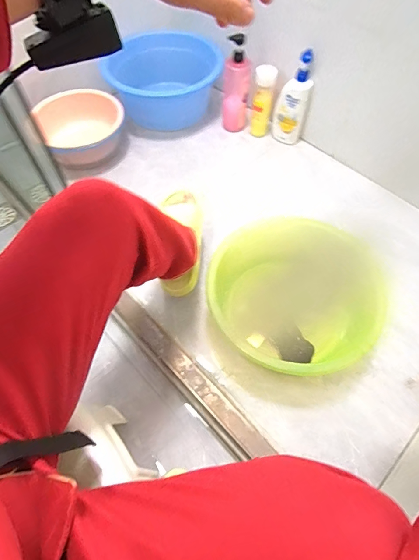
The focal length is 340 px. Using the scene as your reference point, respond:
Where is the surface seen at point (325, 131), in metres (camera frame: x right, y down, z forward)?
(0.371, -0.476, 1.083)

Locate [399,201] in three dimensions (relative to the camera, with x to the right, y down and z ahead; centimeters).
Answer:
(59.2, -24.4, 105.1)

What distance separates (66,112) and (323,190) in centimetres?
86.9

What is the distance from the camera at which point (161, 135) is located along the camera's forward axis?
3.847 ft

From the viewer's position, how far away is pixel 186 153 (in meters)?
1.11

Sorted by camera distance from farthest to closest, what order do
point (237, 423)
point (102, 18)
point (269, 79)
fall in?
point (269, 79)
point (237, 423)
point (102, 18)

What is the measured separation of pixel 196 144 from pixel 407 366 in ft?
2.94

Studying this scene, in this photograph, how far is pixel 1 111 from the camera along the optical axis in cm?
97.8

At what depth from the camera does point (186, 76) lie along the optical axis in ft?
4.34

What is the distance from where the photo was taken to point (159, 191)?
1.04 m

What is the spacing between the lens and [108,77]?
1.14 metres

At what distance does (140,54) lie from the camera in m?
1.15

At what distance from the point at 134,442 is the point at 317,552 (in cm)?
51.3

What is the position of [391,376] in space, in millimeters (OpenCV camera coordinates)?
(406, 214, 754)

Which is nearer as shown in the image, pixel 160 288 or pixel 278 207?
pixel 160 288

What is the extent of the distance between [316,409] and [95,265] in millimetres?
577

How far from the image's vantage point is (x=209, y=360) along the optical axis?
796 mm

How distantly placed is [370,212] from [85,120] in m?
0.95

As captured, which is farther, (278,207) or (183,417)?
(278,207)

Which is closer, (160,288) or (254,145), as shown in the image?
(160,288)

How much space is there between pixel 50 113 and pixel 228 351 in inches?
37.96

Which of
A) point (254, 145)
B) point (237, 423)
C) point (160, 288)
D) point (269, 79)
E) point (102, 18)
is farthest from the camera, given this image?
point (254, 145)

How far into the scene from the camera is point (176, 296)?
80.8cm
